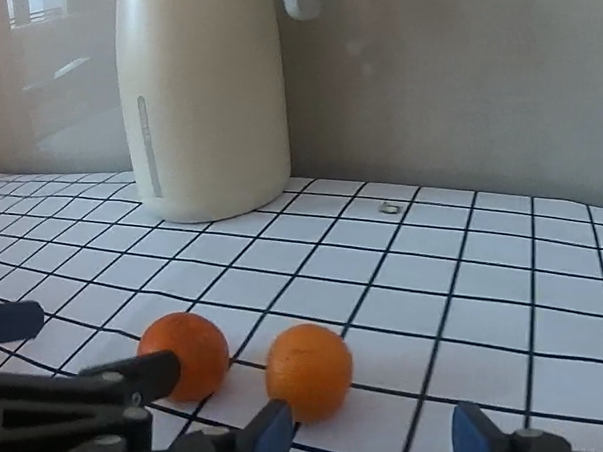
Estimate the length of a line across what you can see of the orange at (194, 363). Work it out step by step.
Physical size ≈ 4.0 cm
Edges: (160, 317), (215, 391)
Size in pixels = sqrt((215 - 160)^2 + (391 - 317)^2) = 92 px
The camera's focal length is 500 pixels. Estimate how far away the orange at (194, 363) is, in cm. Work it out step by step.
Depth = focal length * physical size / size in pixels = 500 * 4.0 / 92 = 21.7 cm
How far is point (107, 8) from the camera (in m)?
0.41
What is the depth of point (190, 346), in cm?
19.6
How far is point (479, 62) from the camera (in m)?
0.36
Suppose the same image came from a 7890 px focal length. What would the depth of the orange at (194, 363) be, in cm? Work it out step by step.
Depth = focal length * physical size / size in pixels = 7890 * 4.0 / 92 = 343.0 cm
